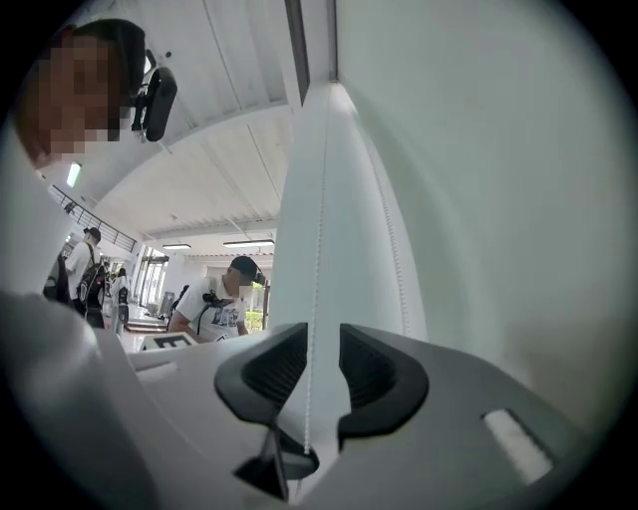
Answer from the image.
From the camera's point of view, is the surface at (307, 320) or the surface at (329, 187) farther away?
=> the surface at (329, 187)
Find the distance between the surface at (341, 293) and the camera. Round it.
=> 19 centimetres
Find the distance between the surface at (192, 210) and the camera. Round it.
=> 243 centimetres
